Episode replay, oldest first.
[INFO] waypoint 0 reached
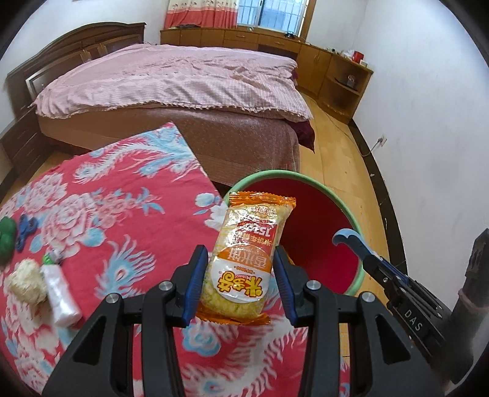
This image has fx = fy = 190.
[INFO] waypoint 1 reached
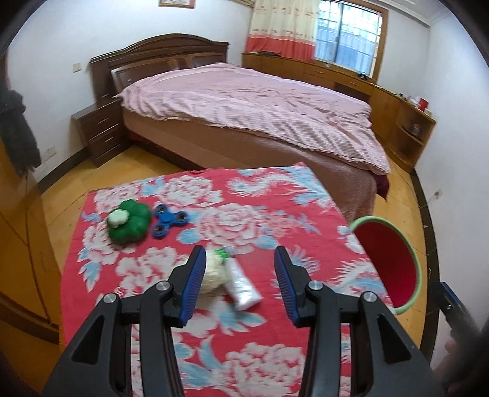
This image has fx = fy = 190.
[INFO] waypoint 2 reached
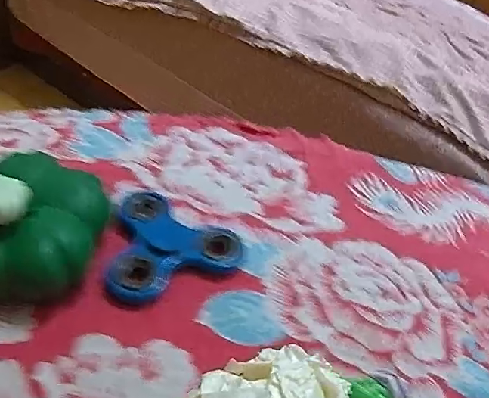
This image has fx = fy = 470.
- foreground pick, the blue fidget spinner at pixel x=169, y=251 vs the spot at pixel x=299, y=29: the blue fidget spinner at pixel x=169, y=251
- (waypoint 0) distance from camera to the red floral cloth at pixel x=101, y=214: 201 millimeters
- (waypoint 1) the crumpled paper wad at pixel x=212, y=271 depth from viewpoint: 208 millimeters
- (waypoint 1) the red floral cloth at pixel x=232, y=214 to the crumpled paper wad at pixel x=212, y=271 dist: 148 millimeters
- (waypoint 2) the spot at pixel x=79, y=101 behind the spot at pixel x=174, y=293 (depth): 1125 millimeters
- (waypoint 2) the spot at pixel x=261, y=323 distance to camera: 210 millimeters
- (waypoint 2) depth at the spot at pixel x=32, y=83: 1436 millimeters
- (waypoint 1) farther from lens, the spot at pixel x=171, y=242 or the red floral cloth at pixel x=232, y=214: the red floral cloth at pixel x=232, y=214
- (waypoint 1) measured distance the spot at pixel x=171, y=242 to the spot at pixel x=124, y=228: 87 millimeters
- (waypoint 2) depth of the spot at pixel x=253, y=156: 320 millimeters
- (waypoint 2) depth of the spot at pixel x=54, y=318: 188 millimeters
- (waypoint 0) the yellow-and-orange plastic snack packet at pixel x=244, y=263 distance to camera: 104 millimeters
